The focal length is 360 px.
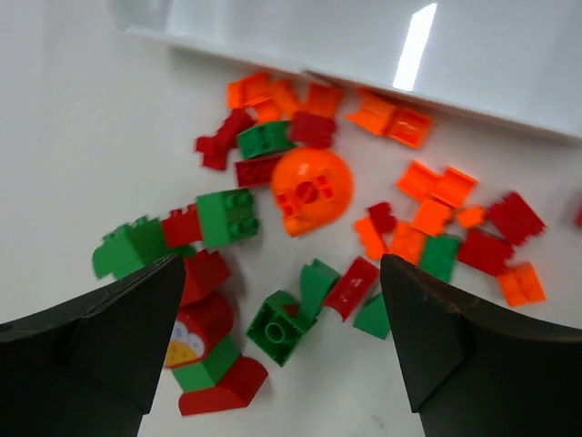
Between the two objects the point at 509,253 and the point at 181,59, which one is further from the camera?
the point at 181,59

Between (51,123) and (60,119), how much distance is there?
14mm

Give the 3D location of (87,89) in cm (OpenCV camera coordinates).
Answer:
(-16.8, -10.9, 28.7)

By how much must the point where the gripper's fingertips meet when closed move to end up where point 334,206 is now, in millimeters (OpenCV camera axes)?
(28, -26, 47)

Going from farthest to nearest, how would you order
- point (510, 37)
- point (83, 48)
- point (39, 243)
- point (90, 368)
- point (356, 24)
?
point (39, 243) → point (83, 48) → point (356, 24) → point (510, 37) → point (90, 368)

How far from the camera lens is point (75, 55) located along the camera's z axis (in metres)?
0.287

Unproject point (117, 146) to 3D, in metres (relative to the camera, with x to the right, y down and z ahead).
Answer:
(-0.140, -0.062, 0.282)

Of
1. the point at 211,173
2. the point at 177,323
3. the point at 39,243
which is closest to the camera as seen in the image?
the point at 177,323

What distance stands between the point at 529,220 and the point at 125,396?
0.166 m

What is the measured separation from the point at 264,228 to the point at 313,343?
8.1 cm

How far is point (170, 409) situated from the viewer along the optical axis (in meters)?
0.305

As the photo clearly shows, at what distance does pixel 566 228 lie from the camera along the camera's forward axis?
0.521 feet

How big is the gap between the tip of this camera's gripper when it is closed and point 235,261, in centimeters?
10.3

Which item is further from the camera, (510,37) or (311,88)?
(311,88)

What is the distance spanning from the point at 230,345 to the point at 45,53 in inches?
11.49

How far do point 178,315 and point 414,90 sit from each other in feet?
0.607

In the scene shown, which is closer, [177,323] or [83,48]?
[177,323]

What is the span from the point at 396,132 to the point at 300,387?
174mm

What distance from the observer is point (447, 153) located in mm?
176

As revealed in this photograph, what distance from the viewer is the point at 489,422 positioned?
71 mm

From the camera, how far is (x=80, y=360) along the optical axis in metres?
0.079

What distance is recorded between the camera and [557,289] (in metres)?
0.164

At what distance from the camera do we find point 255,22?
0.675 ft

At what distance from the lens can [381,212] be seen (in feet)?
0.625

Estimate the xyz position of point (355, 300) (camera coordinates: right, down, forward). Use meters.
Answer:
(0.034, 0.043, 0.198)

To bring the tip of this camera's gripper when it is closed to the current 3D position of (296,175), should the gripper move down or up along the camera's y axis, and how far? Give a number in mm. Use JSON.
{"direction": "up", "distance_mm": 42}

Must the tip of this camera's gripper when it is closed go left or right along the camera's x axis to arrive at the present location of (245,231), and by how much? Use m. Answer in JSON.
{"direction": "left", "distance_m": 0.023}
